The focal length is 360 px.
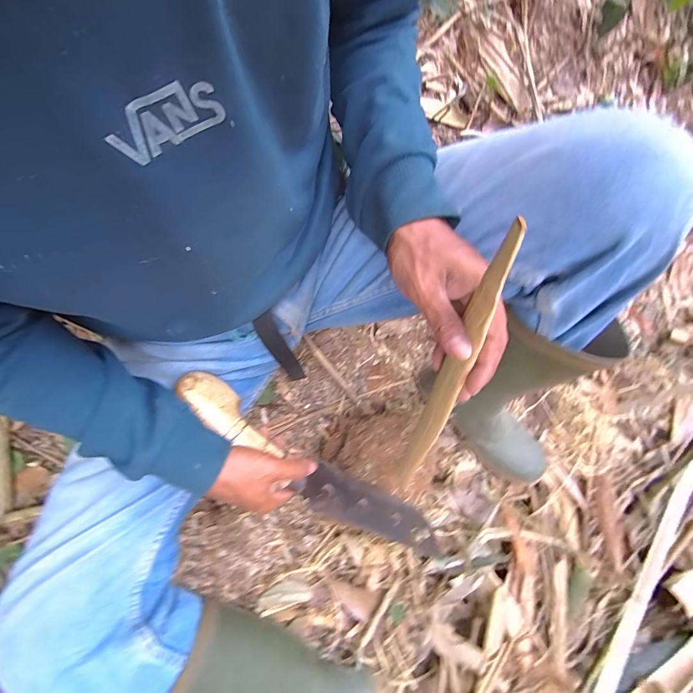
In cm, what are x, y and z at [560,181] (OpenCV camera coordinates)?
(14.4, -11.1, 24.3)

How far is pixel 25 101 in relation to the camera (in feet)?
0.485

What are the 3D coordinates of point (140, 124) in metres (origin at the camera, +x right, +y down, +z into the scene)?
(-0.101, -0.109, 0.178)

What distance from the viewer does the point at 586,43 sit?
0.860 m

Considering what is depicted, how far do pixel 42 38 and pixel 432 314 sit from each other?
236mm

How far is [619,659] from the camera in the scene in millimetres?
527

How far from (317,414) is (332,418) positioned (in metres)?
0.025

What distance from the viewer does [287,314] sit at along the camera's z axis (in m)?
0.385

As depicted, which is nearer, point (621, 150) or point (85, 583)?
point (621, 150)

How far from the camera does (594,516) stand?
0.645 metres

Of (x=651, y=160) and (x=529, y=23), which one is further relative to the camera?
(x=529, y=23)

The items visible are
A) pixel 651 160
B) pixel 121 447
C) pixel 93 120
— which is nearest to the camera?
pixel 93 120

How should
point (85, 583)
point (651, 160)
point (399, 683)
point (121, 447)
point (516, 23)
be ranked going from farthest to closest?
point (516, 23) > point (399, 683) > point (85, 583) > point (121, 447) > point (651, 160)

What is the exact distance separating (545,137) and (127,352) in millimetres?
440

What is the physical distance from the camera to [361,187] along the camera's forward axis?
0.306 metres

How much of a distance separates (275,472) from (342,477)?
0.124 meters

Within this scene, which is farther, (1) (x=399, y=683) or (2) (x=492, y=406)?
(1) (x=399, y=683)

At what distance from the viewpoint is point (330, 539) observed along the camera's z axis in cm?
55.4

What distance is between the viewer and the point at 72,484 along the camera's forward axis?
1.250 ft

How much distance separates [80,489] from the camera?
14.92 inches

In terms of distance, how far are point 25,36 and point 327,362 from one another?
1.581 feet

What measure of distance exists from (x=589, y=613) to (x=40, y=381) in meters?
0.907

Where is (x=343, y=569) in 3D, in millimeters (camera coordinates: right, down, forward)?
(-4, 343, 557)
